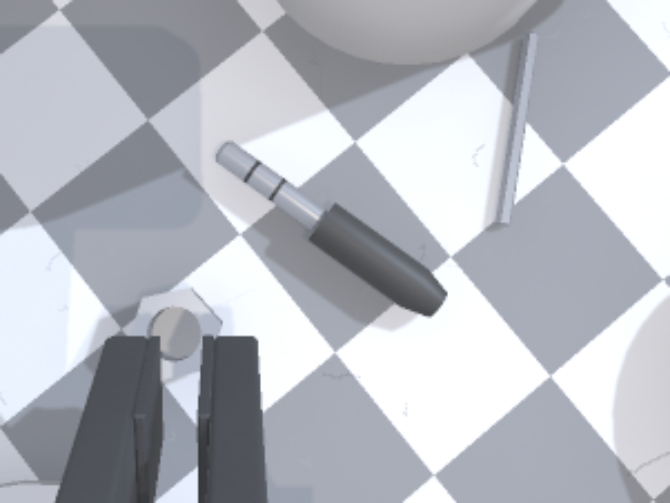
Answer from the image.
what depth is the nut @ [196, 308] at
[A] 65.7 cm [B] 18.2 cm [C] 27.9 cm [D] 42.8 cm
[B]

Estimate depth: the spot at pixel [41, 205].
[A] 19.0 cm [B] 9.0 cm
[A]

Checking: how far is the spot at pixel [655, 7] from my camera right now?
[A] 9.7 cm [B] 20.8 cm
[B]

How far is the nut @ [196, 308] to the plug @ [343, 237]?
[A] 2.4 cm [B] 3.8 cm
[B]

From this vantage point, how far off is the plug @ [343, 237]?
[A] 4.7 cm [B] 18.5 cm [C] 9.3 cm [D] 36.9 cm
[B]

